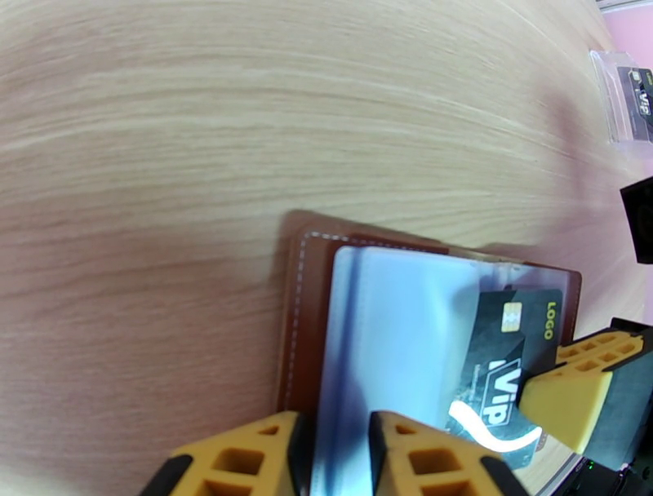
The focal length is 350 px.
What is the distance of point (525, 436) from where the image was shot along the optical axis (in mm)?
120

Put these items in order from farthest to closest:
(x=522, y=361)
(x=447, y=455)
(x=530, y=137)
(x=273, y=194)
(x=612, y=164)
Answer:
(x=612, y=164)
(x=530, y=137)
(x=522, y=361)
(x=273, y=194)
(x=447, y=455)

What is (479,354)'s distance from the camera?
11.3cm

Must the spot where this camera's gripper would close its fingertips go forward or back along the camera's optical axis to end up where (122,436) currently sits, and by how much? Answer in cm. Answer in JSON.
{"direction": "back", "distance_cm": 2.0}

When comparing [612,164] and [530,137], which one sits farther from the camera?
[612,164]

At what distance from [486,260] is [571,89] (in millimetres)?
183

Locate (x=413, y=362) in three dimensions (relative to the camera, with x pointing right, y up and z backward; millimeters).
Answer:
(26, -33, -101)

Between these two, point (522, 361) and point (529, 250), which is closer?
point (522, 361)

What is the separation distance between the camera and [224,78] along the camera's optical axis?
0.079 metres

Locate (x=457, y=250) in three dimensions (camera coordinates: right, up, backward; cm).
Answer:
(4.6, 0.2, -11.9)

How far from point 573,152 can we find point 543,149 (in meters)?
0.052

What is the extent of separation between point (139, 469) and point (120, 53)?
117 mm

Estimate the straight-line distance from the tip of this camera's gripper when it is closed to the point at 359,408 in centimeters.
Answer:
0.8

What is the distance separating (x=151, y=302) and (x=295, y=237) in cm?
4.2

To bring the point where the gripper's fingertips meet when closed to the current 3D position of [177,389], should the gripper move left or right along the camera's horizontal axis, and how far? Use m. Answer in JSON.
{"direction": "left", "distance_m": 0.043}

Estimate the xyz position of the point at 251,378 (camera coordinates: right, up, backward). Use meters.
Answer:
(-0.021, -0.034, -0.088)

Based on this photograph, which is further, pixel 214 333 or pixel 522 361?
pixel 522 361

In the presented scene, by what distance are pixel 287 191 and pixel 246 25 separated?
0.052m

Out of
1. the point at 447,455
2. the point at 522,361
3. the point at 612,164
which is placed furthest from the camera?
the point at 612,164

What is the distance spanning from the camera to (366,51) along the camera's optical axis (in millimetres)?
98

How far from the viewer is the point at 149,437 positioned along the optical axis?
74 mm

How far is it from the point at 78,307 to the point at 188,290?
0.030 metres

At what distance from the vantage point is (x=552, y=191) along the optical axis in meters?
0.156

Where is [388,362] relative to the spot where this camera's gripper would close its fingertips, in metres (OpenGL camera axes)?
(0.015, 0.017, -0.006)

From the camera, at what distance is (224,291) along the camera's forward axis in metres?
0.084

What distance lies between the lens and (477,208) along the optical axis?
0.408ft

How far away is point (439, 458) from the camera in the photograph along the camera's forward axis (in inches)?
2.73
